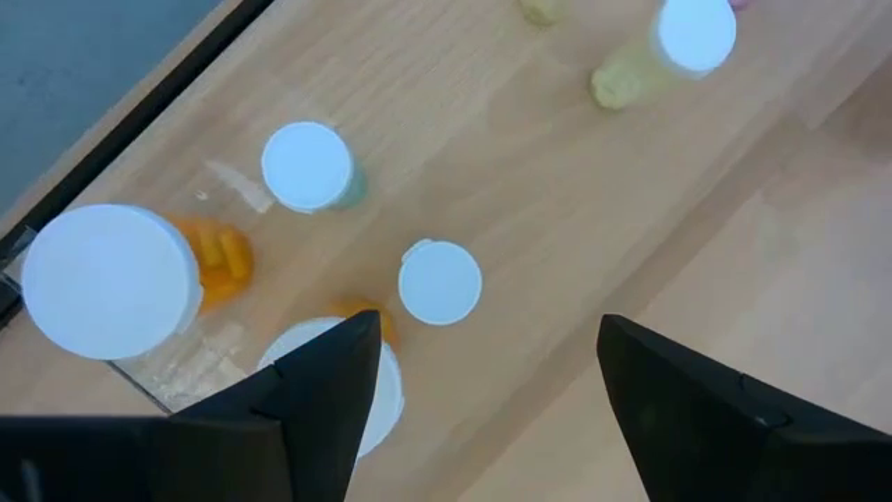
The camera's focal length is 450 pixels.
(1) What left/right and up/down correction puts the round white cap near (x=109, y=274) dead ahead of the jaws?
A: 106mm left, 7mm up
B: 106mm right, 7mm up
Solution: A: 106mm left, 7mm up
(2) What planar nudge makes the fingers point straight at the yellowish bottle near (x=671, y=56)?
A: 61mm left, 66mm down
B: 61mm right, 66mm down
C: 61mm left, 66mm up
D: 61mm right, 66mm up
Solution: D: 61mm right, 66mm up
(3) Along the gripper's pointing direction, how far is the fingertip plane from the round white cap near (x=109, y=274)?
A: 20mm
B: 120mm
C: 66mm
D: 36mm
Solution: A: 20mm
